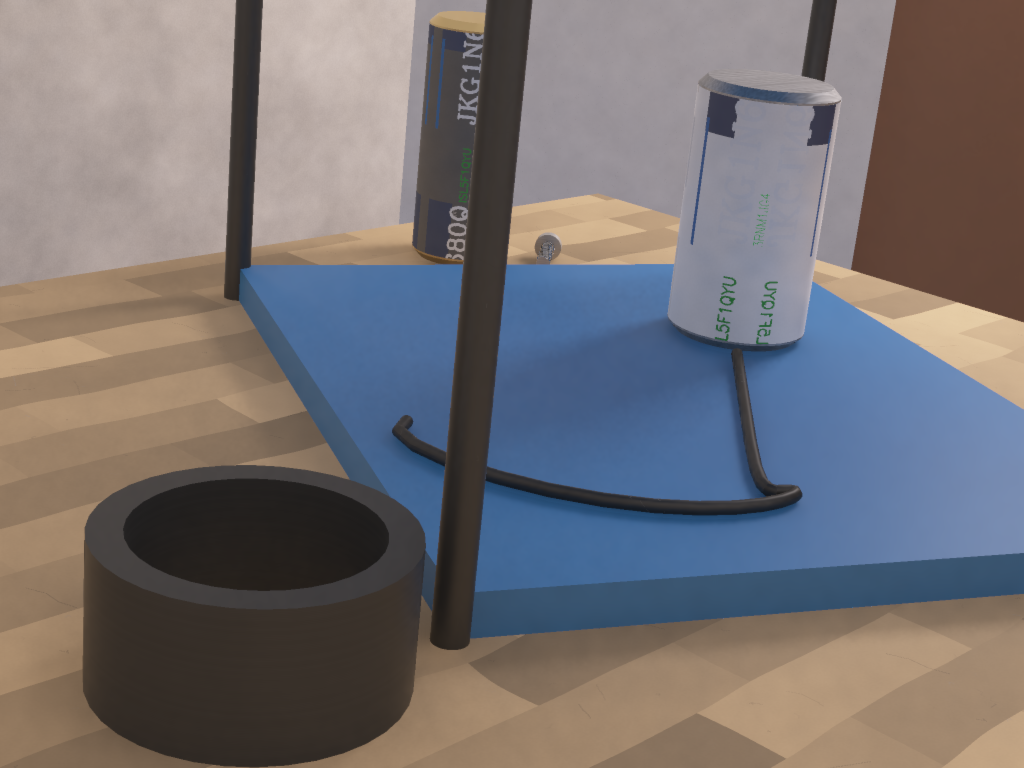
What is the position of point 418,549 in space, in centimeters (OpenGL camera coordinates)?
(-2.7, -4.8, -49.3)

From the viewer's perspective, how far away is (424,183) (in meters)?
0.945

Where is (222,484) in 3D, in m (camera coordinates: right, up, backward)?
(-0.089, -0.031, -0.527)

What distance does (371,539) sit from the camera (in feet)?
1.699

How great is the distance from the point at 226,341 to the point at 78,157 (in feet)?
1.151

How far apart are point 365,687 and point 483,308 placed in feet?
0.374

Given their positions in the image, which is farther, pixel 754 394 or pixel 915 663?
pixel 754 394

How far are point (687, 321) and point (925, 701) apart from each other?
0.304 meters

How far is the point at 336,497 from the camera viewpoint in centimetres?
52.6

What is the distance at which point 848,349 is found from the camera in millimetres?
821

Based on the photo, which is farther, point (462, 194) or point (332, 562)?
point (462, 194)

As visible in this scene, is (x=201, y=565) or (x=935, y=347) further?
(x=935, y=347)

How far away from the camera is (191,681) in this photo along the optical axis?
457mm

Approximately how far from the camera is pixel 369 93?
1254mm

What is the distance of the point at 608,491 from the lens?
62.8 cm

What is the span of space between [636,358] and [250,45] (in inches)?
9.33

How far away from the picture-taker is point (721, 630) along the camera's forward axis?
0.568m

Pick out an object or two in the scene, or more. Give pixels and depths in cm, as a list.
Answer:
- bolt [547,247]: 96.5 cm
